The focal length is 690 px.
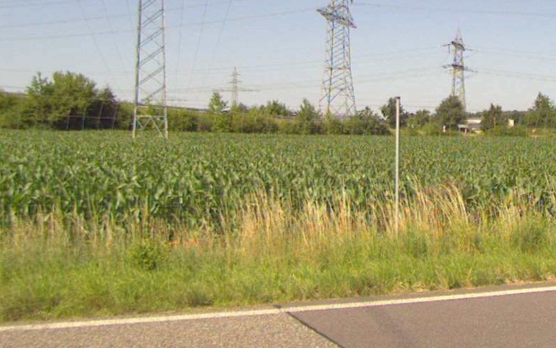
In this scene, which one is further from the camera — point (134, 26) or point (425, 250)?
point (134, 26)

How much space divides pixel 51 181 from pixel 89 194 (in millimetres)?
1242

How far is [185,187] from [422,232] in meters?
6.24

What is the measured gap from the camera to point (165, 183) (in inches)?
497

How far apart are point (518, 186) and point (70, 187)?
7.84 meters

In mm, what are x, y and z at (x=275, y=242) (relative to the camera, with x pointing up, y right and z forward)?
(-745, -4, 8055)

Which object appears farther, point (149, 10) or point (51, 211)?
point (149, 10)

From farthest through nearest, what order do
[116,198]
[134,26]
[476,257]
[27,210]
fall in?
[134,26] > [116,198] > [27,210] > [476,257]

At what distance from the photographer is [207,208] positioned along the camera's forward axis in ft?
38.5

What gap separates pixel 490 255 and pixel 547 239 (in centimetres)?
153

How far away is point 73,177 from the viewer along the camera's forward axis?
14.0m

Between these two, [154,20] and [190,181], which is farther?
[154,20]

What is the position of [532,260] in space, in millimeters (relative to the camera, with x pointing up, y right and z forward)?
(-927, 2799, 7408)

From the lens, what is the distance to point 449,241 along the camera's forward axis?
8740mm

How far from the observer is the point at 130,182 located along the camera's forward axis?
11908 millimetres

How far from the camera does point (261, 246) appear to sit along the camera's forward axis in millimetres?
7766

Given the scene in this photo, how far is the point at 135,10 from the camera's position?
240 feet

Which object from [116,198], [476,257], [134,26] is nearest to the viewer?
[476,257]

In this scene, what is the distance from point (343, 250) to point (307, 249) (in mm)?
405

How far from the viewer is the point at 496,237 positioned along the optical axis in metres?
8.48

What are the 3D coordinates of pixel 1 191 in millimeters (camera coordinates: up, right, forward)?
(-256, -4551, 12428)

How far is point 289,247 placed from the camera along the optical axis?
26.1 ft

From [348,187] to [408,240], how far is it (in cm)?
422
